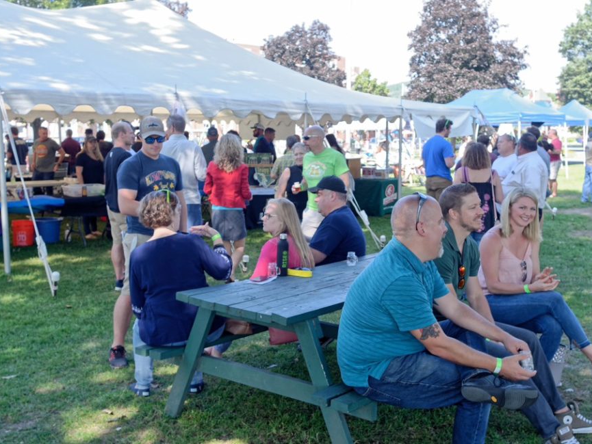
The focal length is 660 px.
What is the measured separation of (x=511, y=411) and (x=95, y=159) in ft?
27.5

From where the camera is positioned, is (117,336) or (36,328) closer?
(117,336)

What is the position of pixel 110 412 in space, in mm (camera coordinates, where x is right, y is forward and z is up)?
(-1085, 3871, -1117)

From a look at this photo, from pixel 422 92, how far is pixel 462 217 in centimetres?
3988

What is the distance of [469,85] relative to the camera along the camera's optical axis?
40415 mm

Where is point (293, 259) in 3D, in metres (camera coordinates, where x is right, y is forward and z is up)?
(-0.01, 4.15, -0.24)

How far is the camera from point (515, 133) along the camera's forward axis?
101 ft

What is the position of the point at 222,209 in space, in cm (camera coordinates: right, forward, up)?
(-80, 718, 13)

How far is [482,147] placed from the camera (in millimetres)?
6852

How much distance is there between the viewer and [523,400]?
281 cm

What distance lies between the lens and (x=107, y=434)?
361cm

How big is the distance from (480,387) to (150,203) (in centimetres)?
204

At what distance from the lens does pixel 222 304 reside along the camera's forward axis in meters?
3.37

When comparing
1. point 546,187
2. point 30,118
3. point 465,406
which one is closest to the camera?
point 465,406

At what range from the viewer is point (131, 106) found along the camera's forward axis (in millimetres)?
8207

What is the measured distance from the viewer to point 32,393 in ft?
13.8

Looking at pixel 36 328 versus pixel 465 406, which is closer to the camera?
pixel 465 406

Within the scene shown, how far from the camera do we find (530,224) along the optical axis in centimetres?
416

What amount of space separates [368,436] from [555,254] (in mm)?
6203

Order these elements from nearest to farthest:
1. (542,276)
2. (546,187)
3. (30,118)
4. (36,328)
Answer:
(542,276)
(36,328)
(546,187)
(30,118)

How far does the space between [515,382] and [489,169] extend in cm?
431

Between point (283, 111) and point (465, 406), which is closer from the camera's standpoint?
point (465, 406)

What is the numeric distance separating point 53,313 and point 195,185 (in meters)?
2.11
